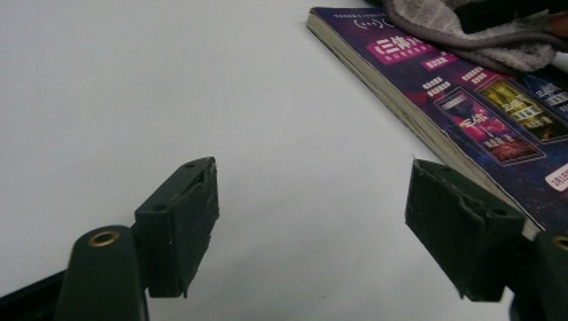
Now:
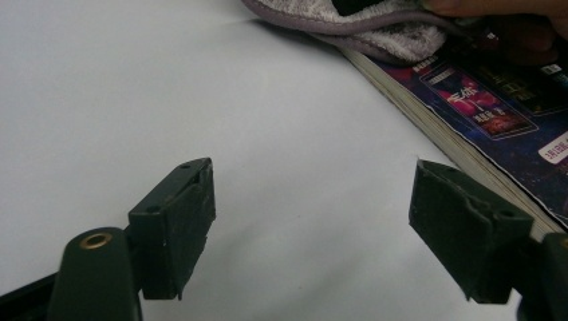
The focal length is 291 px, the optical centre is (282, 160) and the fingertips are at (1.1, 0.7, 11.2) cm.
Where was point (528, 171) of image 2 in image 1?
[534, 198]
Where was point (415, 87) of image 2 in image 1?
[430, 111]
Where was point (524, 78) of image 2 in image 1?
[532, 107]
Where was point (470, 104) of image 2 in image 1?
[481, 130]
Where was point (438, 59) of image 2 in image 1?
[450, 86]
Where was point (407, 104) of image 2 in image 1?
[422, 128]
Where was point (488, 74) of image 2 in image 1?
[497, 102]
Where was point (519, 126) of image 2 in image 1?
[527, 153]
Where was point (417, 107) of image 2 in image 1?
[431, 131]
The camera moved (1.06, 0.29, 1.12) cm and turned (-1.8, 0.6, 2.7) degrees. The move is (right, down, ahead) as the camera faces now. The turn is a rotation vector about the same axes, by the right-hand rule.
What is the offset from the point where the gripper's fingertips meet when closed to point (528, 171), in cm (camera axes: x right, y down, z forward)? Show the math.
In image 1: (534, 198)
Lens distortion: small
With the camera's turn undone = (534, 198) rotated by (1.8, -0.6, -2.7) degrees = (529, 177)
Parallax in y = 177 - 171 = 6 px, too small to triangulate
Depth by eye ≈ 14.4 cm
Right of the camera = (x - centre x) × depth / focal length = (528 - 282) × 14.4 / 291 = 12.2 cm
Down from the camera = (y - centre y) × depth / focal length = (171 - 160) × 14.4 / 291 = 0.5 cm
From the fingertips = (right, down, depth) - fingertips = (12.2, 0.5, 14.4) - (1.1, 0.7, 11.2) = (11.1, -0.2, 3.2) cm
Between the fingers? no
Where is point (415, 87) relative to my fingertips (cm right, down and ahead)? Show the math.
In image 1: (430, 111)
Lens distortion: small
With the camera's turn undone = (430, 111) rotated by (1.8, -0.6, -2.7) degrees = (424, 95)
Parallax in x = 424 - 415 = 9 px, too small to triangulate
Depth by eye ≈ 17.0 cm
Right of the camera = (x - centre x) × depth / focal length = (415 - 282) × 17.0 / 291 = 7.8 cm
Down from the camera = (y - centre y) × depth / focal length = (87 - 160) × 17.0 / 291 = -4.3 cm
From the fingertips = (right, down, depth) - fingertips = (7.8, -4.3, 17.0) - (1.1, 0.7, 11.2) = (6.7, -5.0, 5.8) cm
Between the fingers? no
